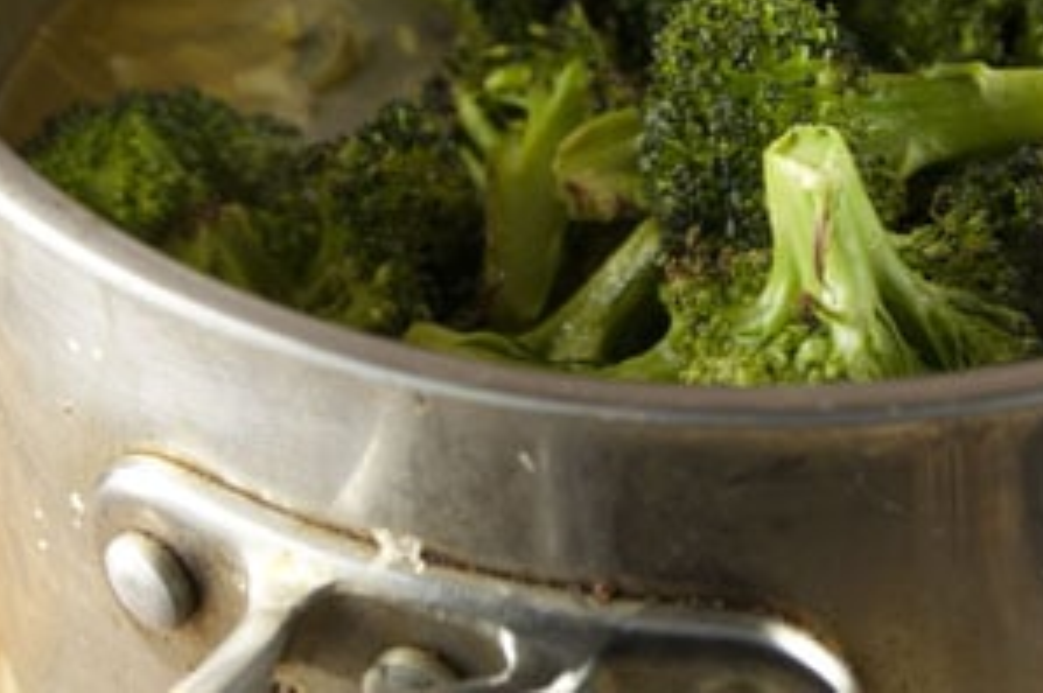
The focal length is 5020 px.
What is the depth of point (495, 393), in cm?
55.8
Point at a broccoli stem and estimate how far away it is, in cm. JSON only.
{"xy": [530, 204], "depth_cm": 67.7}
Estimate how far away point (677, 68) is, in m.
0.652
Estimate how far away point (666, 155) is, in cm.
64.4
